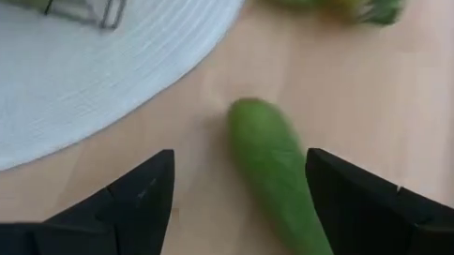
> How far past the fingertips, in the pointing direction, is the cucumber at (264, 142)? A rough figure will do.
3 cm
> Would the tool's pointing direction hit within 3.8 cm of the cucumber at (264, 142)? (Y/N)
Y
